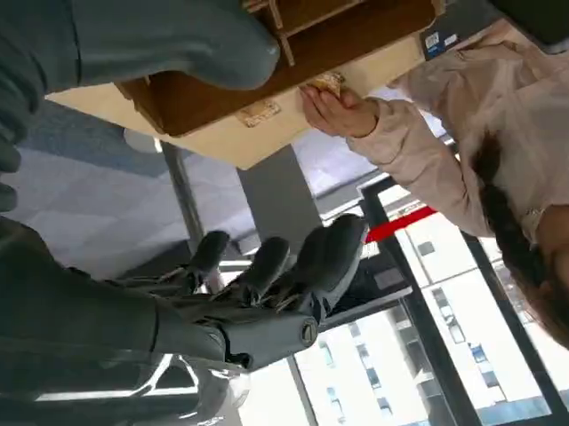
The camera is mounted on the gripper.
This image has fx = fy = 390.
<question>How far away from the viewer does the point at [357, 183] sit (centimetres)?</question>
<answer>359 centimeters from the camera.</answer>
<question>Where in the image can you see any box? Answer "not visible" if you can't see it.</question>
<answer>[290, 82]</answer>
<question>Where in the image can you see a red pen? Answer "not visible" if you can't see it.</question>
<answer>not visible</answer>
